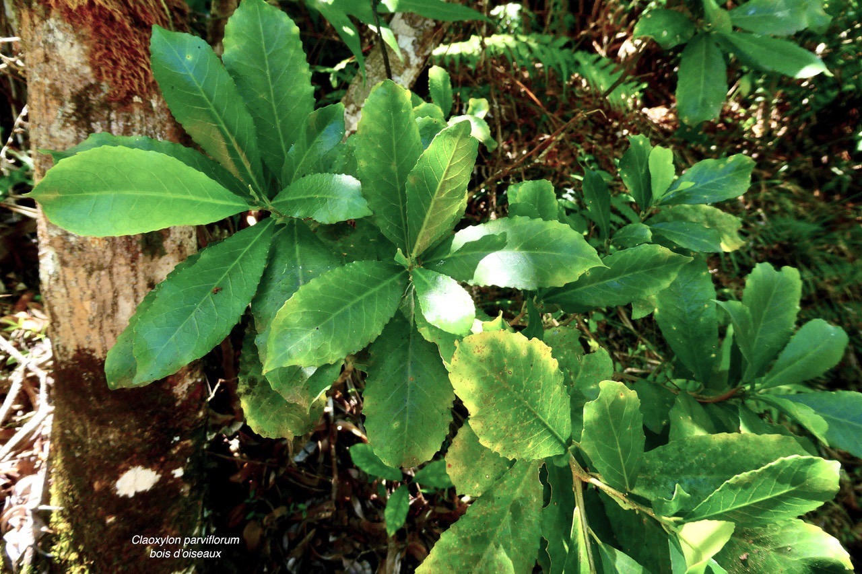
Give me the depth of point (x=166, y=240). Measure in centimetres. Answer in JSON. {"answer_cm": 48.8}
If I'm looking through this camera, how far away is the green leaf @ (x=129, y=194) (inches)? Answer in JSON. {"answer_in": 13.3}
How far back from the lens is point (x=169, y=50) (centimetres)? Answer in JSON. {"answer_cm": 38.2}
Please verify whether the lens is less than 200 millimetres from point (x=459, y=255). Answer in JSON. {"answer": false}
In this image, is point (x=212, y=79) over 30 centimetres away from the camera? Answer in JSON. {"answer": true}
